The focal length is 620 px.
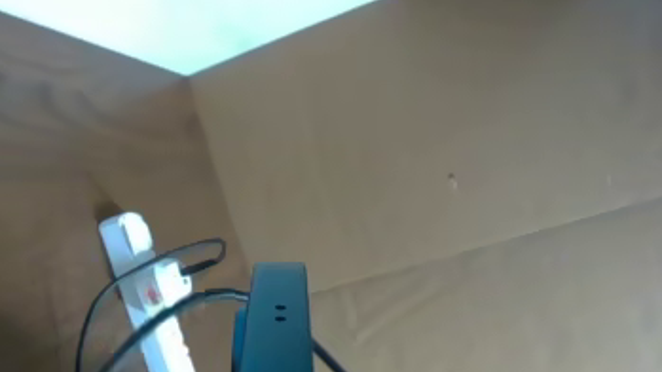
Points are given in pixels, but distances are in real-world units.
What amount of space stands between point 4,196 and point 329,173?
584mm

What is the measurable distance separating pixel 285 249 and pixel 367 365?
231 millimetres

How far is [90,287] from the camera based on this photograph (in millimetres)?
553

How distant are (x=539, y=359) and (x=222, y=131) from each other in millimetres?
618

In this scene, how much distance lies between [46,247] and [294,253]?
1.771 ft

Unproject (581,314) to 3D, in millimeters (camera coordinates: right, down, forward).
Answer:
(372, 193, 947)

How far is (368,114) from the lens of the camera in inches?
38.78

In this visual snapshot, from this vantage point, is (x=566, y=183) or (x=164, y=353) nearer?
(x=164, y=353)

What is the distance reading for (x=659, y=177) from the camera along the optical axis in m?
0.92

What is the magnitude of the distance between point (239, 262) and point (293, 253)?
0.292 feet

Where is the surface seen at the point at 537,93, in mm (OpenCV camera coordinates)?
(297, -131, 943)

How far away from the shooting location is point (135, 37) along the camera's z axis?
76.9cm

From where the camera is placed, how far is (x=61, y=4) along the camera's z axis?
1.972 ft

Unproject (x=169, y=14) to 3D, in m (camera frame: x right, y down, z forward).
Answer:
(-0.194, -0.205, 0.740)

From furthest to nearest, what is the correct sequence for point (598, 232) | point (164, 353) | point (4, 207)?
1. point (598, 232)
2. point (164, 353)
3. point (4, 207)

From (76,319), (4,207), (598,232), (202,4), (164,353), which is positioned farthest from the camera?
(598,232)

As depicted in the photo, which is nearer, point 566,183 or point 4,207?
point 4,207

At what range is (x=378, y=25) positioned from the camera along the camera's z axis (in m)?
0.98

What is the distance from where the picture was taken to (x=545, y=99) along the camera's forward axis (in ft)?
3.09

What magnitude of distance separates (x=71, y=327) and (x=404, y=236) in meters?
0.59

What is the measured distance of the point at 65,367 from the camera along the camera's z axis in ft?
1.57

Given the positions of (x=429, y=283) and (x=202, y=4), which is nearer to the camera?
(x=202, y=4)

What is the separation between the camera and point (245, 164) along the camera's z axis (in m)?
1.02
